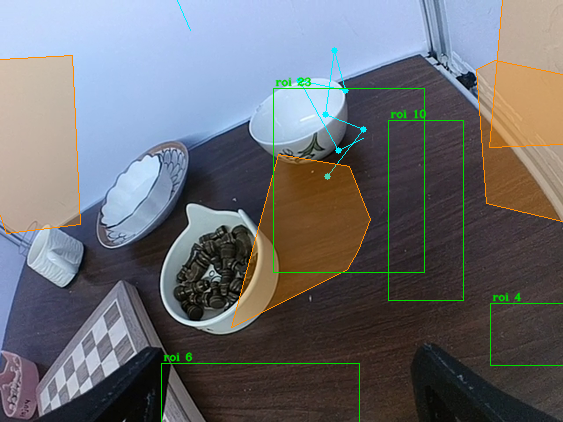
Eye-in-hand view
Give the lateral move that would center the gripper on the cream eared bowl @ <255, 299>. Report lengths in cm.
2.9 cm left
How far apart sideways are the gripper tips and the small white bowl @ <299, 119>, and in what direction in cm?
1.5 cm right
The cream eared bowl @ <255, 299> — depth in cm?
25.9 cm
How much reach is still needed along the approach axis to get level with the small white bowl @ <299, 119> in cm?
32.0 cm
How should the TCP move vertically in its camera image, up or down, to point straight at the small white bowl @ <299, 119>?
up
